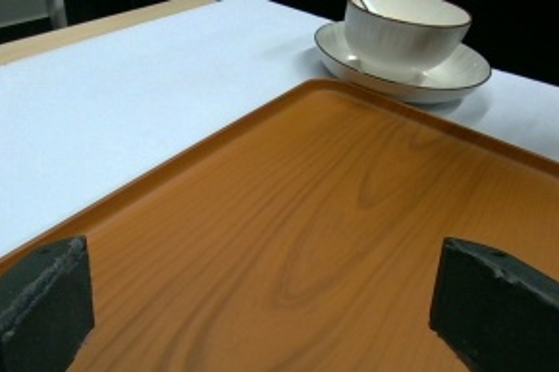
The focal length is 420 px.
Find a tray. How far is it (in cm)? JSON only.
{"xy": [263, 355], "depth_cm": 19.3}
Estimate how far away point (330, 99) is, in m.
0.387
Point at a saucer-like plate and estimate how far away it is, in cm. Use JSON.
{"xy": [471, 72], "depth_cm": 41.6}
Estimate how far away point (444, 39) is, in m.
0.371
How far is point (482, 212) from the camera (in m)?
0.283
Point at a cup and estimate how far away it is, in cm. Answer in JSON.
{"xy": [405, 33], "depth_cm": 36.3}
